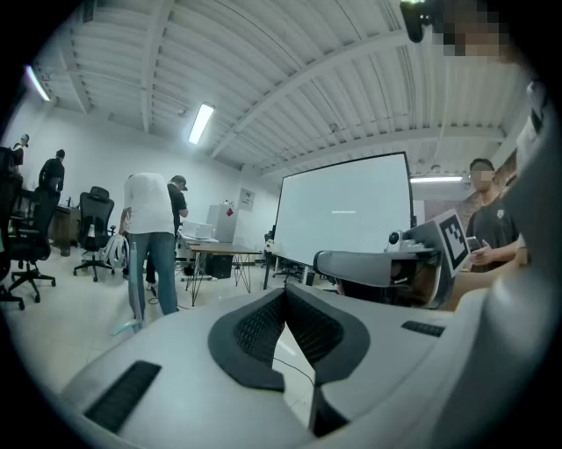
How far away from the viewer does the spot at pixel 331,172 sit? Depth: 41.2 in.
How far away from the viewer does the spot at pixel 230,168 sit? Depth: 132.0 in.
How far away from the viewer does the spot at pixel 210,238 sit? Depth: 85.1 in.
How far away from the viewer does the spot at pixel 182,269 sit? Depth: 81.7 in.
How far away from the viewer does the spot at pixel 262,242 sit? Depth: 159.7 in.
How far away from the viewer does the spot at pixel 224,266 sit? Depth: 92.8 in.
